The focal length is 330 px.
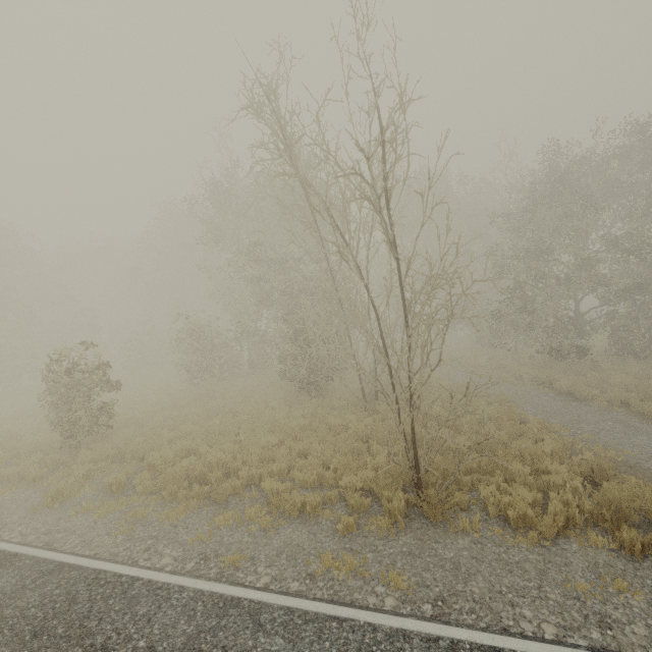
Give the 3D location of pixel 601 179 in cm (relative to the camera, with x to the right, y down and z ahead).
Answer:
(1305, -692, 1544)

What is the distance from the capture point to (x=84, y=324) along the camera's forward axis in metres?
27.6

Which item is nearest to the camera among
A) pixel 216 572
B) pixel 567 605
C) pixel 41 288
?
pixel 567 605

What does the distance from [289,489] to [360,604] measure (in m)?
3.46

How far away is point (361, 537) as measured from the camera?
20.0ft

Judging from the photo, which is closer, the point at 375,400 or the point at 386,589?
the point at 386,589

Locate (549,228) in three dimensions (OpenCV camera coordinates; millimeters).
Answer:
(11425, -4971, 16656)

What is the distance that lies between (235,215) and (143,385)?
12427mm

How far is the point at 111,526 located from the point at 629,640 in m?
8.88

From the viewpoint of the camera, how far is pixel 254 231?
1819cm

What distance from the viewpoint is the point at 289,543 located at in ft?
20.0

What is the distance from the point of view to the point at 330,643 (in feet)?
13.1

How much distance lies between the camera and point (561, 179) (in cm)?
1538

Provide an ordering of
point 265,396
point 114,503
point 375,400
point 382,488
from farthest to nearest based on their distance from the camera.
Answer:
point 265,396 → point 375,400 → point 114,503 → point 382,488

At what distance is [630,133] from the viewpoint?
1506 cm

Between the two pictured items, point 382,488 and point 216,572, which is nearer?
point 216,572

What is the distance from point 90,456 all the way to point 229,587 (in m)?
7.68

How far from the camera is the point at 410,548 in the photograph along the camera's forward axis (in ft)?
18.7

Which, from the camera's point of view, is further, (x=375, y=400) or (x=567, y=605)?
(x=375, y=400)

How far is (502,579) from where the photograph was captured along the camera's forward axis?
4.94 metres

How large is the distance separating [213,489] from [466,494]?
601cm

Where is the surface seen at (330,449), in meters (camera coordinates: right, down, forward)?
(0.14, 3.65, 9.62)

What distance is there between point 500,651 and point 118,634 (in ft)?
15.8
